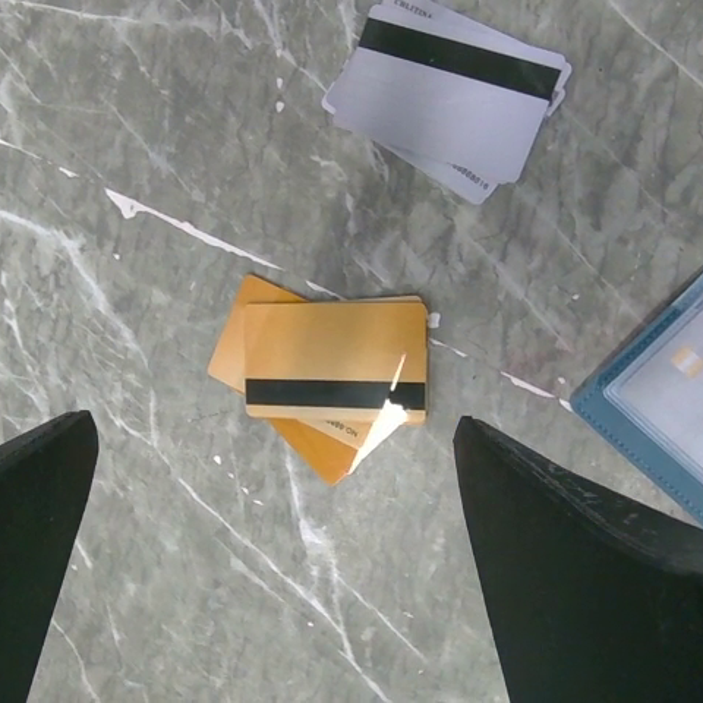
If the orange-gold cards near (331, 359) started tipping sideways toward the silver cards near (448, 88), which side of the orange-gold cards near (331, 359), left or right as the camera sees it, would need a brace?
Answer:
Right.
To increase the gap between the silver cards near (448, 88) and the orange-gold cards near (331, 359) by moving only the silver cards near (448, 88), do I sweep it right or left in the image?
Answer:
Right.
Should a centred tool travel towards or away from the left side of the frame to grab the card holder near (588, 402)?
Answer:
Away from.
